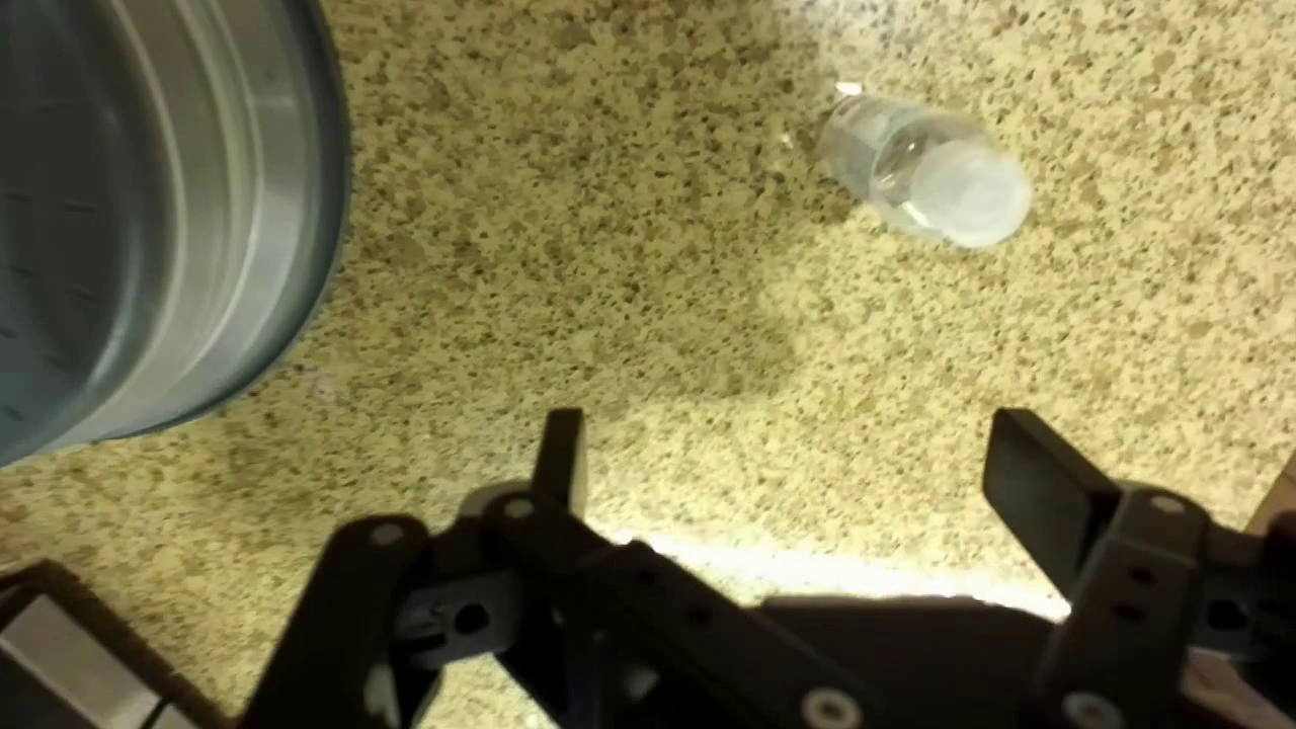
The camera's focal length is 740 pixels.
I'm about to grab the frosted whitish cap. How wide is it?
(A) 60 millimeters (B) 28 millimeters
B
